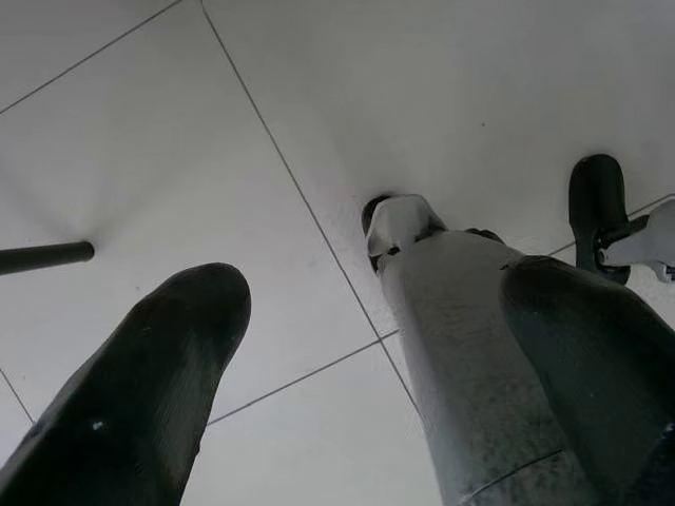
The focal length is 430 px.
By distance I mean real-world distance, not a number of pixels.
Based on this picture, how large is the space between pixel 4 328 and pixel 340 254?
530 mm

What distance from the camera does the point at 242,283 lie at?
0.096m

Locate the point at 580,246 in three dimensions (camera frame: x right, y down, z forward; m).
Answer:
(0.333, -0.009, 0.593)

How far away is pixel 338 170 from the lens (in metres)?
0.602

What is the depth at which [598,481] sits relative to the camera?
0.074 metres

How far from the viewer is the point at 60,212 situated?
62.3cm

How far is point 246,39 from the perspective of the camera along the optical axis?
1.878 ft

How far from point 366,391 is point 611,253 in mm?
391

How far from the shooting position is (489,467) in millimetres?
98

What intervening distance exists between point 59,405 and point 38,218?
69.9 cm

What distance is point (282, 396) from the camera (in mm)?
664

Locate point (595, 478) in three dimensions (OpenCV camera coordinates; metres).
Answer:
(0.044, 0.039, 0.074)

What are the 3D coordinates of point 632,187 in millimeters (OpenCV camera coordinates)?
(403, -91, 588)

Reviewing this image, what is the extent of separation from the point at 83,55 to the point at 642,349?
2.339ft

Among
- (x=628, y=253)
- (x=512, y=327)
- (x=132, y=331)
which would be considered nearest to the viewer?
(x=132, y=331)

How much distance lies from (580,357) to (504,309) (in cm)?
3.1

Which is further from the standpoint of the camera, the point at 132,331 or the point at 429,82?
the point at 429,82

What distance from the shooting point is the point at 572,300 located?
77 mm

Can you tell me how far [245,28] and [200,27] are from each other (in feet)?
0.196

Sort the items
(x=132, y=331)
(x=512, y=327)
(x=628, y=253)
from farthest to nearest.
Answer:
(x=628, y=253), (x=512, y=327), (x=132, y=331)

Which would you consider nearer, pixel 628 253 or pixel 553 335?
pixel 553 335

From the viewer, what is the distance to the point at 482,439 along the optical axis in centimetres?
10.3

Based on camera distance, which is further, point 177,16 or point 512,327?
point 177,16
